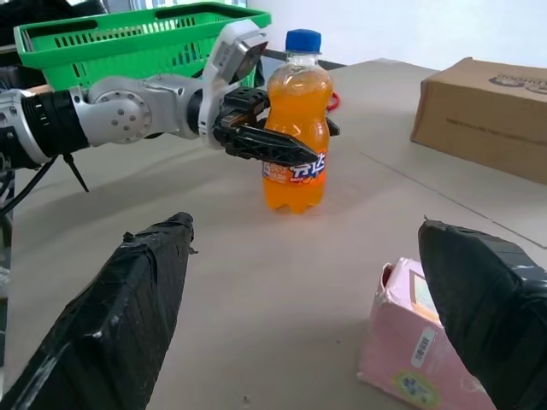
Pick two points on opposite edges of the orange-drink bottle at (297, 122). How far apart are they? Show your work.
Physical size ≈ 15.8 cm
Opposite edges: (292, 211), (303, 30)
Size in pixels = sqrt((303 - 292)^2 + (211 - 30)^2) = 181 px
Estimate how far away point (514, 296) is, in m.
0.062
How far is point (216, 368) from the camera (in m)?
0.208
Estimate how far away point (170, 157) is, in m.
0.444
